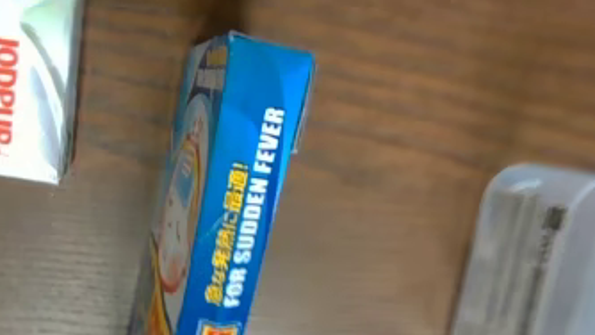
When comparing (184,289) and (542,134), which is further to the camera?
(542,134)

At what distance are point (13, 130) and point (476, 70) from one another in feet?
0.685

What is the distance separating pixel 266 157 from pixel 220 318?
0.048 metres

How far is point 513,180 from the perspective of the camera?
0.287 metres

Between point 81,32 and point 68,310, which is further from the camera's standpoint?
point 68,310

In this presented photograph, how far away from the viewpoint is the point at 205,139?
0.170 metres

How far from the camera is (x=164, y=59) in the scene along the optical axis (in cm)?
25.3

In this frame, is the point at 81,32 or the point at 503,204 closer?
the point at 81,32

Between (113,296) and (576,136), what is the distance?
0.240m

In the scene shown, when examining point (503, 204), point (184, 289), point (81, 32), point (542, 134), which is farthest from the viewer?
point (542, 134)

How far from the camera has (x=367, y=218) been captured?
0.286 metres

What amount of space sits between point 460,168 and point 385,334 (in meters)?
0.091

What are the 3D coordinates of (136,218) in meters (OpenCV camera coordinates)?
(-0.074, 0.023, 0.259)

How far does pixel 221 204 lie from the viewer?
0.160m

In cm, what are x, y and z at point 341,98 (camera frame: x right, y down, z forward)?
(1.9, -3.1, 27.4)

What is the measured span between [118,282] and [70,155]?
64mm

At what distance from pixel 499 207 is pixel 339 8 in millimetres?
117

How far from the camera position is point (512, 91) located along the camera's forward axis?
29.4 cm

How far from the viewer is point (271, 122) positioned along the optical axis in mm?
160

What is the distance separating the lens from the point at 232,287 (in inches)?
6.43

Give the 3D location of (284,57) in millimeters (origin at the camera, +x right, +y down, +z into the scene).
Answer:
(-4, -29, 160)

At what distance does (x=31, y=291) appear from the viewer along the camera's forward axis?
25.1cm

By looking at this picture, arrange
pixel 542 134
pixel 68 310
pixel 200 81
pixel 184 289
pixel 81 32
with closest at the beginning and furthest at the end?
pixel 184 289 → pixel 200 81 → pixel 81 32 → pixel 68 310 → pixel 542 134
